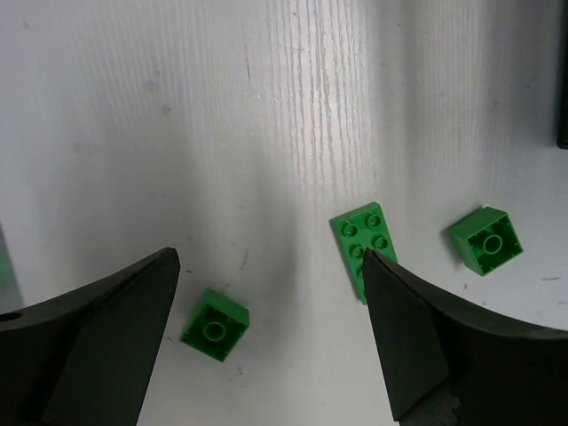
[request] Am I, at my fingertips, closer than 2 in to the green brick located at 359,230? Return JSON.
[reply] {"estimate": false}
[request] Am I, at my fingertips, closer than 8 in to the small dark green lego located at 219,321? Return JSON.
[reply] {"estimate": true}
